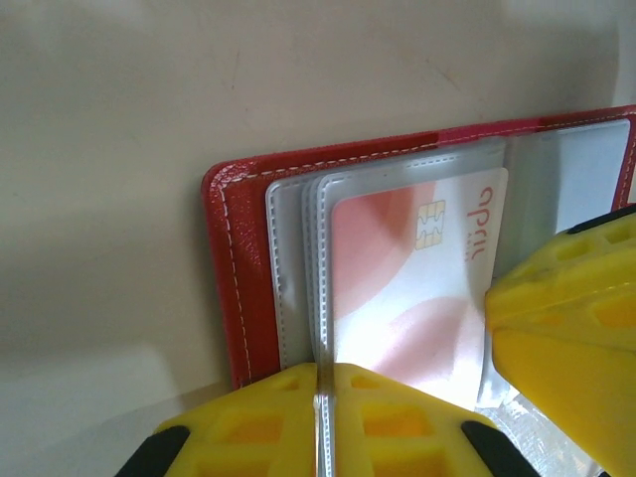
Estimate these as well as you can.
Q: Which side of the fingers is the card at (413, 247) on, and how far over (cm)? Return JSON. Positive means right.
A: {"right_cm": 2.2}
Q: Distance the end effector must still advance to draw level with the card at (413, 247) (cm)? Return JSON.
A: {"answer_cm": 1.6}
